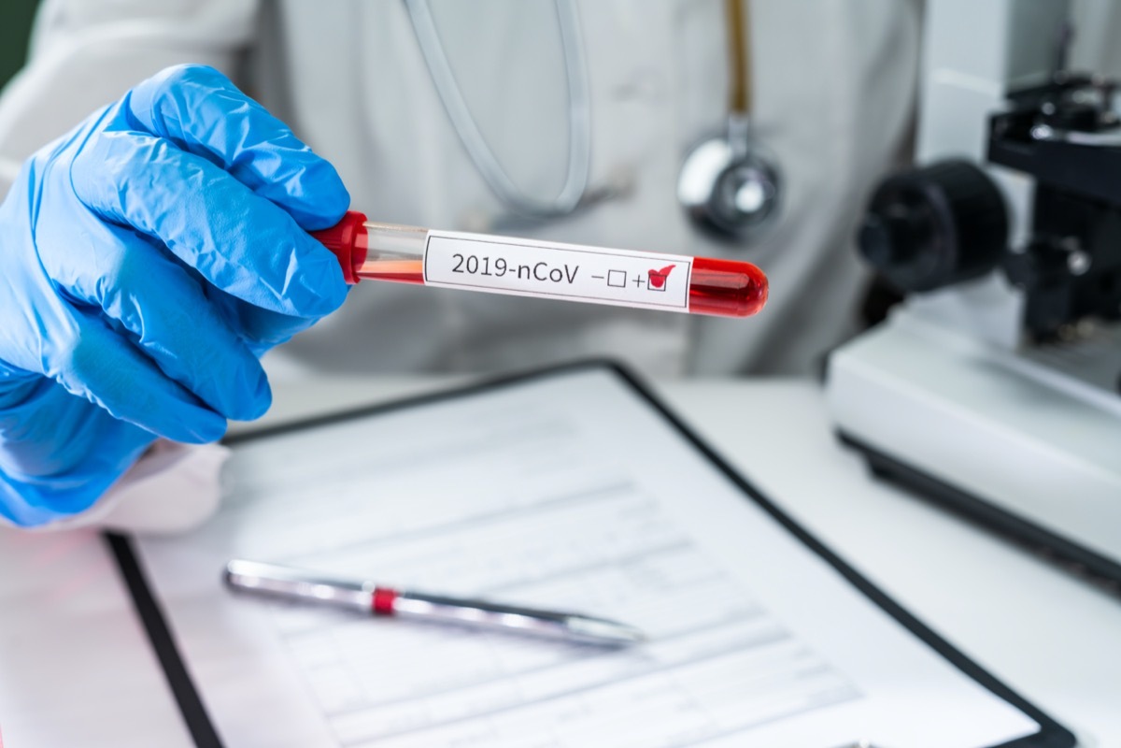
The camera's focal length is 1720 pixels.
Input: Could you tell me the width of the stethoscope chest piece? A rough figure will do.
Output: 4 cm
Input: Tell me: the stethoscope chest piece or the test tube near (544,268), which is nearer the camera?
Output: the test tube
Input: What is the true length of the test tube near (544,268), not its size in pixels? A rough figure will do.
Output: 11 cm
